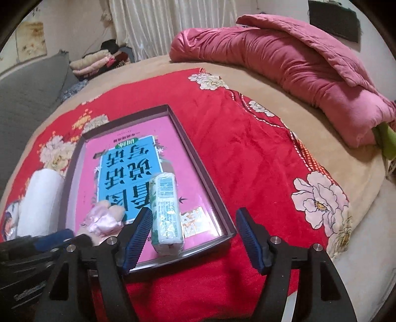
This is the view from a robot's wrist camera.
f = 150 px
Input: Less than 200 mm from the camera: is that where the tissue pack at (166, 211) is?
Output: Yes
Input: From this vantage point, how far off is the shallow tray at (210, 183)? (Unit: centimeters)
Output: 17.4 cm, roughly.
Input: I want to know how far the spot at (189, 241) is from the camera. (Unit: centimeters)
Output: 15.7 cm or so.
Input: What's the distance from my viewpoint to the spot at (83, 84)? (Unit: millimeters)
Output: Approximately 1042 mm.
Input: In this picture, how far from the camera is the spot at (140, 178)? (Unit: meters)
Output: The spot at (140, 178) sits about 0.221 m away.
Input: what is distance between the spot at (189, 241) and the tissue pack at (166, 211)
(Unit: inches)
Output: The distance is about 2.2 in.
